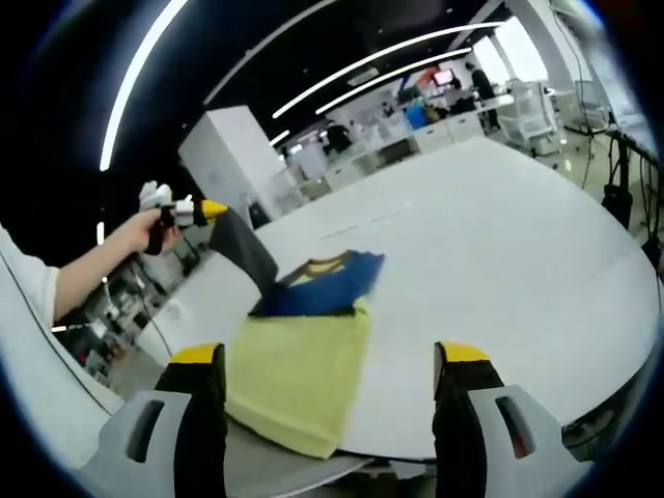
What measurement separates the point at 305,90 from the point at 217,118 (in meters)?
2.58

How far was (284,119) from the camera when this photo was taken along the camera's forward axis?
5.63 metres

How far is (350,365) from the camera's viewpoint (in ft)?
0.87

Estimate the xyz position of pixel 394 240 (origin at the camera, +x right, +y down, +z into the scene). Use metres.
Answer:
(0.151, -0.021, 0.483)

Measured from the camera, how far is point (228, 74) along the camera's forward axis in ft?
6.90

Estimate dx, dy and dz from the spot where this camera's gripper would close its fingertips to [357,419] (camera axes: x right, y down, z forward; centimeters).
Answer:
(2.2, 13.8, 6.6)

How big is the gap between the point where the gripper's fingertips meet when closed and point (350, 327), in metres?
0.21

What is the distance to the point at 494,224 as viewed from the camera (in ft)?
1.06

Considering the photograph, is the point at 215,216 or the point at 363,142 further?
the point at 363,142

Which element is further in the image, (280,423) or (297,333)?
(297,333)

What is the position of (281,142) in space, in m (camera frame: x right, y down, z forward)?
(-1.339, -3.104, 5.793)

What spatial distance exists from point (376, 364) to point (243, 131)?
3.74 meters

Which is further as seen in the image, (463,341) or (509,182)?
(509,182)

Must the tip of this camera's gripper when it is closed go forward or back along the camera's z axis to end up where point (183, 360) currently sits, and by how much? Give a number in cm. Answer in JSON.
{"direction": "back", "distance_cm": 4.7}

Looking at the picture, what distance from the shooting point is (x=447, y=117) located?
6.009 feet

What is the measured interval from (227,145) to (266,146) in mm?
822

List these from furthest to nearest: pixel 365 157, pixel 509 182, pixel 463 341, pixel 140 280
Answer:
pixel 140 280 > pixel 365 157 > pixel 509 182 > pixel 463 341

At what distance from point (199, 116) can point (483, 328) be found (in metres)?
3.87

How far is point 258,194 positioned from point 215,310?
2.56 m

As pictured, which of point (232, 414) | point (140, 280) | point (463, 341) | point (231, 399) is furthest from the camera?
point (140, 280)

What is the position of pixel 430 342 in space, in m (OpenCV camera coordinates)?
(0.126, 0.115, 0.233)

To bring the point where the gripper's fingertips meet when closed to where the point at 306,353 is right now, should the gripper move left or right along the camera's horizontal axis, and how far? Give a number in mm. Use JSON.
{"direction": "left", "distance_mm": 46}

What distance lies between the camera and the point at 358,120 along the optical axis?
20.003 ft

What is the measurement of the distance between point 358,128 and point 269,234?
20.924 feet

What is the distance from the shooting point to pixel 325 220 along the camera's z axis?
88.0 cm

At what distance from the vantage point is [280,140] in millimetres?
5781

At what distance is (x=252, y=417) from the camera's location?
0.25 m
